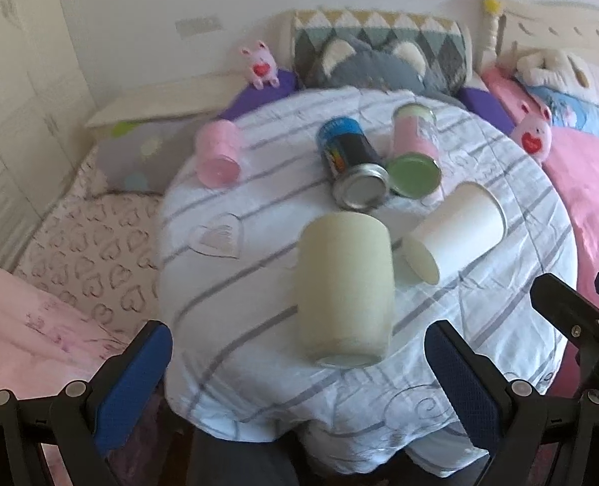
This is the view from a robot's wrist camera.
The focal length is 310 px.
What is the distance between the camera and the green lid? Write 'N/A' for anything that's not in the picture. About 33.3 centimetres
Point to a pale green cup, then give the depth in centimeters. Write 'N/A' for anything that's not in the picture. (343, 291), 21.1 centimetres
Please tell me the depth of the point at (72, 40) as seen from the camera. About 125.0 centimetres
